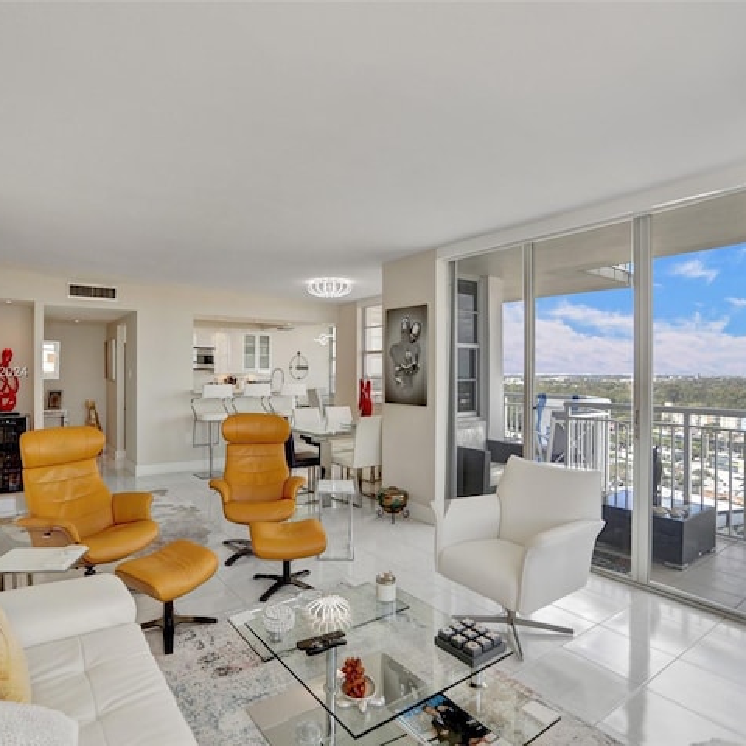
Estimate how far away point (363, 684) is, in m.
1.783
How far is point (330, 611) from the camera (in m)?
2.285
